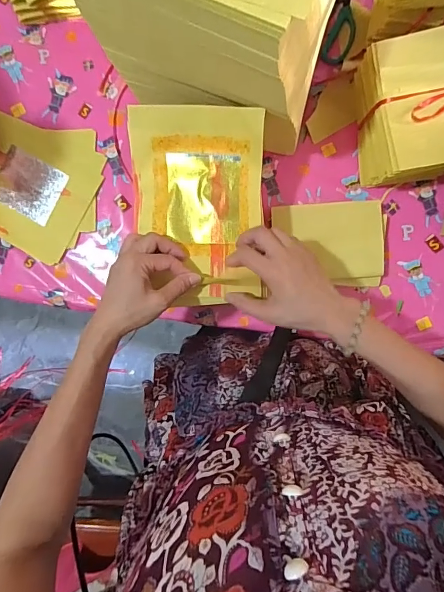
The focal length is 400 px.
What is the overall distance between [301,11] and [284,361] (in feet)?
1.11

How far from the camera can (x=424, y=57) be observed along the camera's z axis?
1.600 feet

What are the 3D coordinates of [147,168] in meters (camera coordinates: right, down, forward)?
(-0.091, -0.156, 0.488)

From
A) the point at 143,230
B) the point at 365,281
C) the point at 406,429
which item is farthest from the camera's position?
the point at 365,281

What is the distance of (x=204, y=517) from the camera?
0.753 ft

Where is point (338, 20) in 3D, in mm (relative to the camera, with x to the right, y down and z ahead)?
(178, -421, 607)

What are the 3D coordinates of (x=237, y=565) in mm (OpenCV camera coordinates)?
(8, 142, 210)

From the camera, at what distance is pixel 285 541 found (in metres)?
0.22

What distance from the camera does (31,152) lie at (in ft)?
2.07

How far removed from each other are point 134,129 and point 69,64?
0.865ft

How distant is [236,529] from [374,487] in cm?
8.4

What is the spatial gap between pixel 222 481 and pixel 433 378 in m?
0.24

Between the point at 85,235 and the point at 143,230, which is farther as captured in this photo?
the point at 85,235

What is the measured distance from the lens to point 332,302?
16.38 inches

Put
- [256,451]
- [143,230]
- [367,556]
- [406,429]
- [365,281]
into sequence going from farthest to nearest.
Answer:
[365,281] > [143,230] > [406,429] > [256,451] > [367,556]

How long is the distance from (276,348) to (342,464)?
0.24 m

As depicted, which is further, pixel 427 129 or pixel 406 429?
pixel 427 129

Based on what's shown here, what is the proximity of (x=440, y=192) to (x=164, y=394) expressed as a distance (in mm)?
513

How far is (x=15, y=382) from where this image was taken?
1412 mm

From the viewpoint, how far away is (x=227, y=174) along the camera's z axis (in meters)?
0.49

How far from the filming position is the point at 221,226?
1.611 feet

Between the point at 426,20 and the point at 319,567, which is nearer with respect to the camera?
the point at 319,567

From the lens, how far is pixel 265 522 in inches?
8.96
